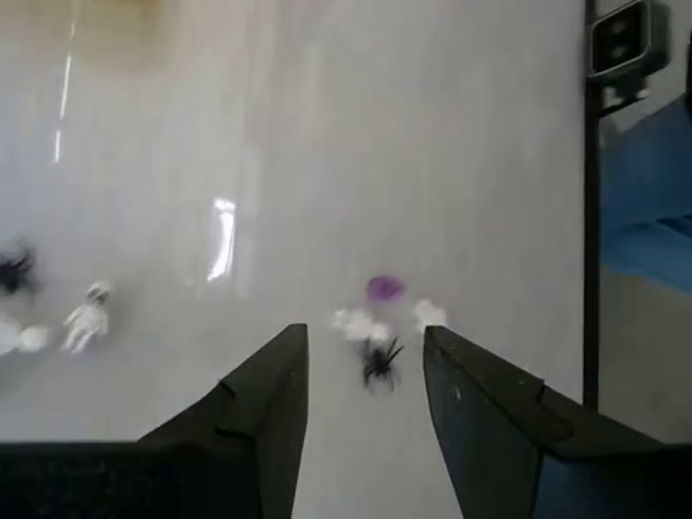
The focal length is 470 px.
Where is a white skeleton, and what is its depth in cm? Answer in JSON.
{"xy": [88, 319], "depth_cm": 22.9}
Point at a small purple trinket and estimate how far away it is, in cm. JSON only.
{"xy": [384, 286], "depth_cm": 29.0}
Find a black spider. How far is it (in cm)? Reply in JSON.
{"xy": [6, 267], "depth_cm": 21.8}
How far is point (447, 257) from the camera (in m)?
0.309
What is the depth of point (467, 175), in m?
0.318
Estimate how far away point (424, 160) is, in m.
0.306
